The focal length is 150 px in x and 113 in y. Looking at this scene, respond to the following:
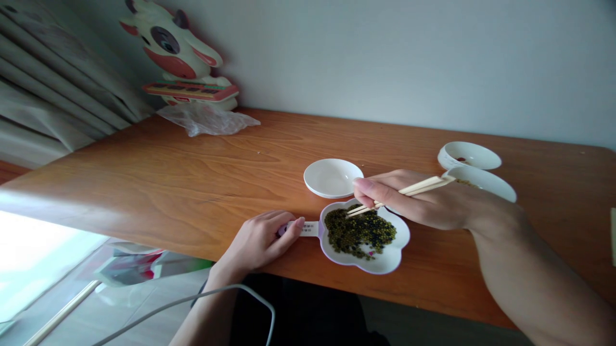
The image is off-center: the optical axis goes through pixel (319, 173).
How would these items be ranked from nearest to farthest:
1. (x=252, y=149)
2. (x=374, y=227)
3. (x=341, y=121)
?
(x=374, y=227) → (x=252, y=149) → (x=341, y=121)

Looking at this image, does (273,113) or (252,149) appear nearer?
(252,149)

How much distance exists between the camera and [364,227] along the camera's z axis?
26.8 centimetres

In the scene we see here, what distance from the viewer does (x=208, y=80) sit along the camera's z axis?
473 millimetres

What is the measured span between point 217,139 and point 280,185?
11.92 inches

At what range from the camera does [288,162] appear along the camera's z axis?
389 mm

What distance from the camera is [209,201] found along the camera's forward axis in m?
0.31

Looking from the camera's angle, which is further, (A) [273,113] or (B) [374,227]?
(A) [273,113]

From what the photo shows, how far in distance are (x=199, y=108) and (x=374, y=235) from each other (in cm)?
66.5

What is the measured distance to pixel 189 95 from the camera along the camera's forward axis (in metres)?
0.45

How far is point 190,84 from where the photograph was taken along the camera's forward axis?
1.556 feet

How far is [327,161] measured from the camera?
316 mm

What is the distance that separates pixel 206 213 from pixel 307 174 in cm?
22.1

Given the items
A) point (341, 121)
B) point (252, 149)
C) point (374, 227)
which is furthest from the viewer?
point (341, 121)

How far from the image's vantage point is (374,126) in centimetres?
52.0

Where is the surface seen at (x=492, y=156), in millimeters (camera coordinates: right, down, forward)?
(404, -53, 349)

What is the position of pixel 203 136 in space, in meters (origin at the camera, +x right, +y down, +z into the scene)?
(-0.356, -0.154, 0.458)

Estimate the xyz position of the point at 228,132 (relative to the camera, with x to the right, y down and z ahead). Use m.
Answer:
(-0.278, -0.168, 0.457)

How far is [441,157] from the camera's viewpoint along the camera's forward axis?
0.36m

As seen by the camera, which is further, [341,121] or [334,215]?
[341,121]

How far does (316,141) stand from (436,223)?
1.274 ft

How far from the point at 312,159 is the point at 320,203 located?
0.16 m

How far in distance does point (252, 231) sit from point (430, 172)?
1.387 feet
